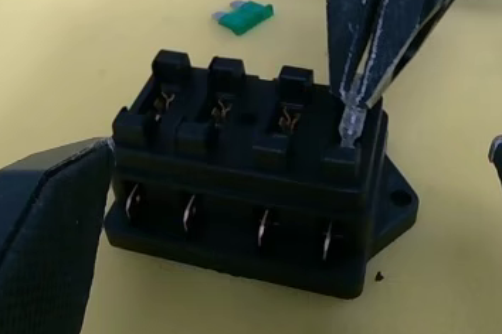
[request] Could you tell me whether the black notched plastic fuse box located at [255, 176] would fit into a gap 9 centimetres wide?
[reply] Yes
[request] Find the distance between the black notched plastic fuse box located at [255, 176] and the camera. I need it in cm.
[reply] Roughly 12.1 centimetres
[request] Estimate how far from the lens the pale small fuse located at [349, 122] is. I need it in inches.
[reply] Roughly 4.7 inches
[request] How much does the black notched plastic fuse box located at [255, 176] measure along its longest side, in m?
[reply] Roughly 0.076 metres
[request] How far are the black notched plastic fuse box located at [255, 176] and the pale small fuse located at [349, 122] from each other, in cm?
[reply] Roughly 2.3 centimetres
